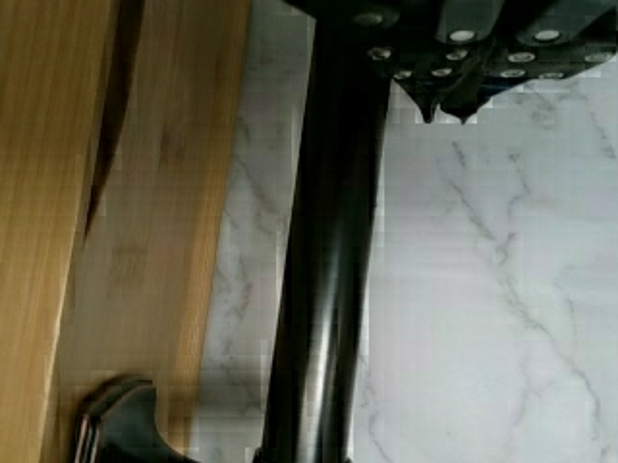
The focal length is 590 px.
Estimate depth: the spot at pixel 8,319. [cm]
about 11.1 centimetres
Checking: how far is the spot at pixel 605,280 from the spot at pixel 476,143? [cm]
about 6.9 centimetres
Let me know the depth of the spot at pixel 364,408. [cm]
about 22.2 centimetres
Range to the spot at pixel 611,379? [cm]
about 21.6 centimetres
